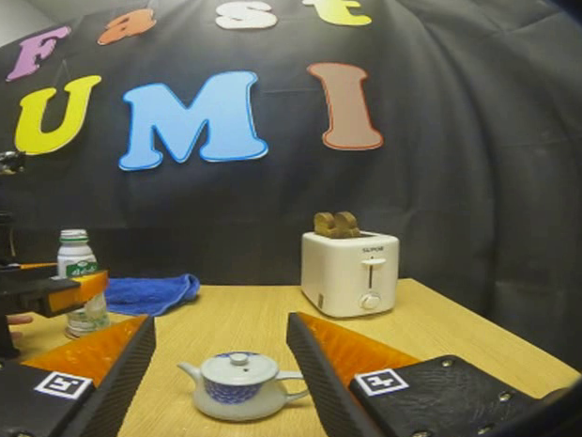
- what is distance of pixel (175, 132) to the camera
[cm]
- I'd say 60.0 cm.
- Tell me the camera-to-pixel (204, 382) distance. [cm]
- Depth: 19.8 cm.
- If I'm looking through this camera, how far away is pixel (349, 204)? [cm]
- It's about 67.2 cm away.
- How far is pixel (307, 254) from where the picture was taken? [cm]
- It's about 60.9 cm away.
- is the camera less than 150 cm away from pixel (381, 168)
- Yes.
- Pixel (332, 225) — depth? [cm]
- The depth is 58.8 cm.
